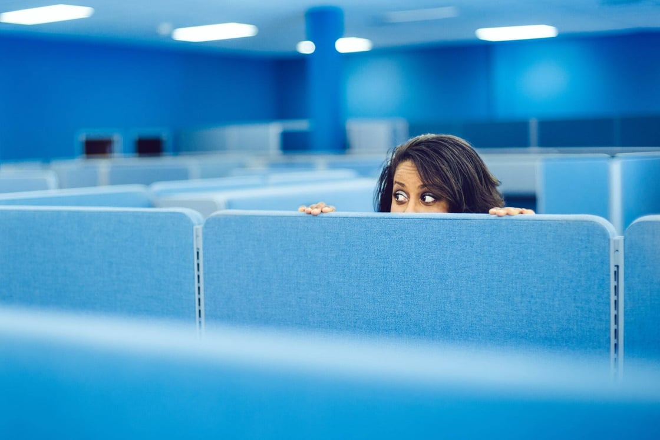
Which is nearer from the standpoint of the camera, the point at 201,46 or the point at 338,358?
the point at 338,358

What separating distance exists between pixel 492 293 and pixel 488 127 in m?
6.22

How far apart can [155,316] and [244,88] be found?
43.6ft

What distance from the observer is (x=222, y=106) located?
46.3 ft

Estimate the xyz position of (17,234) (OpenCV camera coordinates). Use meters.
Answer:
(-0.80, 0.04, 1.93)

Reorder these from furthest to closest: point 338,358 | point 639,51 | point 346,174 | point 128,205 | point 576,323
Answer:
point 639,51
point 346,174
point 128,205
point 576,323
point 338,358

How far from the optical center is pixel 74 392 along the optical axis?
495 millimetres

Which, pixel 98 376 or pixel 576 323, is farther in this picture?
pixel 576 323

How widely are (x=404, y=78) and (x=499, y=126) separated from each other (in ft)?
23.1

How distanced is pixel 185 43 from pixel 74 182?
7008mm

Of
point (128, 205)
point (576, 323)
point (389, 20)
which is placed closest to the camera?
point (576, 323)

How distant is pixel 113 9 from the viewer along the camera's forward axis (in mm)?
8844

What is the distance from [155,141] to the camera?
1169 cm

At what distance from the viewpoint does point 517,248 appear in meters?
1.34

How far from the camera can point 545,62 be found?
42.7 ft

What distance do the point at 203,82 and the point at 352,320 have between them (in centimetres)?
1272

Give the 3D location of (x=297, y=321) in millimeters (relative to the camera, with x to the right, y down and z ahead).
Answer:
(-68, 213, 1574)

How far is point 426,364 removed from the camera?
0.42m

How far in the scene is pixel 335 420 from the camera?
1.44 ft

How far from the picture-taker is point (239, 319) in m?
1.65

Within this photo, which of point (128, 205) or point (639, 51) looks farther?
point (639, 51)

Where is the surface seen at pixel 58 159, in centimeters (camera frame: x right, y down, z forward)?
(-402, -90, 1117)

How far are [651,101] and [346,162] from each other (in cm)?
856
